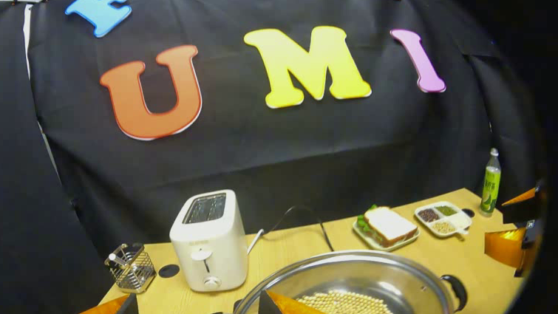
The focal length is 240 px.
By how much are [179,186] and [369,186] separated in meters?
0.560

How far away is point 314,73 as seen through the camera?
2.088 ft

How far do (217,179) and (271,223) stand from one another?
0.210 m

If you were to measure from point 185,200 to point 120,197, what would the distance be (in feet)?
0.679

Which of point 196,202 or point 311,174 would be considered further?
point 311,174

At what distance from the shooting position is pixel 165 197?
0.596 metres

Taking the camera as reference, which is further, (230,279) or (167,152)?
(167,152)

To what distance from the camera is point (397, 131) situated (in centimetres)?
68.6

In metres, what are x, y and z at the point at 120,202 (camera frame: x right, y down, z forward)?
(-0.470, 0.144, 0.575)

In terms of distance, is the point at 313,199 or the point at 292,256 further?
the point at 313,199

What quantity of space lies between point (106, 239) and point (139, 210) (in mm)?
196

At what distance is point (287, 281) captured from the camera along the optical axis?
0.265m

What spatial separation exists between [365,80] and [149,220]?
0.819 meters

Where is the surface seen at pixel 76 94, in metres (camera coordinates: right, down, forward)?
(-0.576, -0.255, 0.500)

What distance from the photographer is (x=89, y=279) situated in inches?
17.91

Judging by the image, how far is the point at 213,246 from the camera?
1.121ft

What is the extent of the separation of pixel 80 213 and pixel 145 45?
634 millimetres

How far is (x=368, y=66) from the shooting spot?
2.153ft

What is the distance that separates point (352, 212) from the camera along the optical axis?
69.2 centimetres

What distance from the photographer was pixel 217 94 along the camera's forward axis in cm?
59.7

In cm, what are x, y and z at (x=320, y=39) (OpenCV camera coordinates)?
(15.6, -40.0, 62.9)
